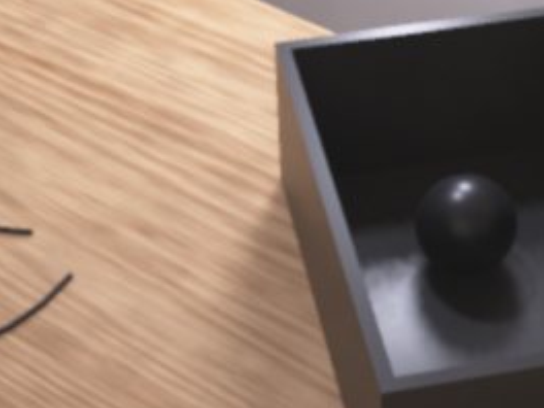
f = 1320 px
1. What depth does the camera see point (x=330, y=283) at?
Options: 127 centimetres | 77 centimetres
77 centimetres
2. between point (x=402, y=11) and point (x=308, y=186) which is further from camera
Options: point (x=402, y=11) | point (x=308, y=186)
point (x=402, y=11)
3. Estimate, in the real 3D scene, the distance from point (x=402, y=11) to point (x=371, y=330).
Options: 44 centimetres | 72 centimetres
72 centimetres
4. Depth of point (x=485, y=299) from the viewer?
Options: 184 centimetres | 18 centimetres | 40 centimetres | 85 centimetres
85 centimetres
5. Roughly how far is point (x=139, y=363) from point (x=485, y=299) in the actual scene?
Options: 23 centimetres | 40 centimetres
23 centimetres
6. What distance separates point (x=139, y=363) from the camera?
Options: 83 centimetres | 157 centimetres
83 centimetres
